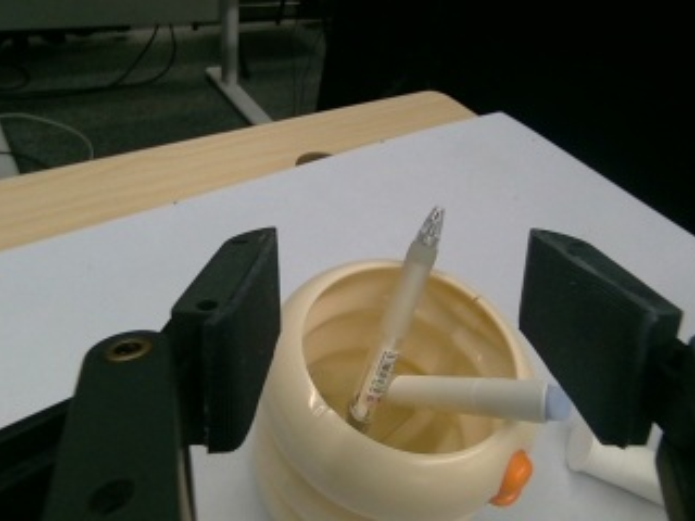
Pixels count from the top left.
| the translucent pen at (402, 315) z-depth | 18.5 cm |
| viewer distance to the white marker at (474, 396) | 15.2 cm |
| foreground pick, the spot at (46, 105) vs the spot at (557, 198) | the spot at (557, 198) |
| extra camera distance the spot at (72, 331) compared to the spot at (572, 372) | 16.5 cm |
| the spot at (628, 265) depth estimate | 37.7 cm |
